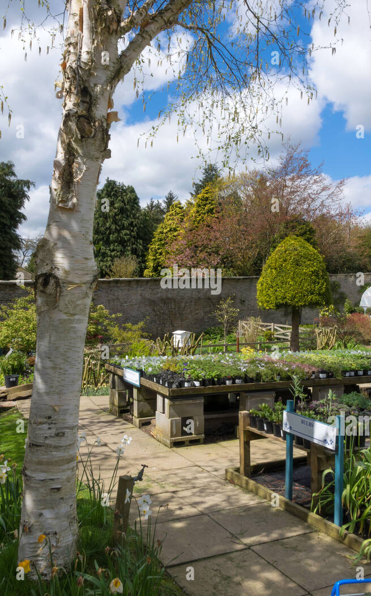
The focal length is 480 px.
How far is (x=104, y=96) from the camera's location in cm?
286

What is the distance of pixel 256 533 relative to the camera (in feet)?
12.0

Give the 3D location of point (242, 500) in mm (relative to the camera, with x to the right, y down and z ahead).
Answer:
(529, 1871, 4362)

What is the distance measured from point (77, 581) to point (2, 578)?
64 cm

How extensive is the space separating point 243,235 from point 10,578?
19.8 meters

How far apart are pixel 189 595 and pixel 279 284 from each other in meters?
9.92

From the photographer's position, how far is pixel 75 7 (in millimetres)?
2990

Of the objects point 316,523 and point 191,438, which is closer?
point 316,523

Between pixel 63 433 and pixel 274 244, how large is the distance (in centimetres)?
1916

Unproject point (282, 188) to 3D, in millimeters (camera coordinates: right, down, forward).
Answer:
(4508, -5063, 22179)

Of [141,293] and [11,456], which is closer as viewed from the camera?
[11,456]

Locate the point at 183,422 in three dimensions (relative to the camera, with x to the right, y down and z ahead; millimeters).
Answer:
(-30, 1689, 6407)

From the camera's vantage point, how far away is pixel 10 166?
2781 cm

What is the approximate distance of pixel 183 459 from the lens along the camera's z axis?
567cm

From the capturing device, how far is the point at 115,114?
9.45ft

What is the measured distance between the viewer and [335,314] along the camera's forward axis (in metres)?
17.8

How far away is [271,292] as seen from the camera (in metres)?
12.4

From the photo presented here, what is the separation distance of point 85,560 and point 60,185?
7.21 feet

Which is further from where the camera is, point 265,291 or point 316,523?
point 265,291

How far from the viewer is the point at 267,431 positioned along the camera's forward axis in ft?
17.5

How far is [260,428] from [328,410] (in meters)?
1.04

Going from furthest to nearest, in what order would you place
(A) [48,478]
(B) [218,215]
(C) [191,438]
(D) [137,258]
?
(D) [137,258], (B) [218,215], (C) [191,438], (A) [48,478]

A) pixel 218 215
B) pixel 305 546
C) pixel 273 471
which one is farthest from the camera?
pixel 218 215
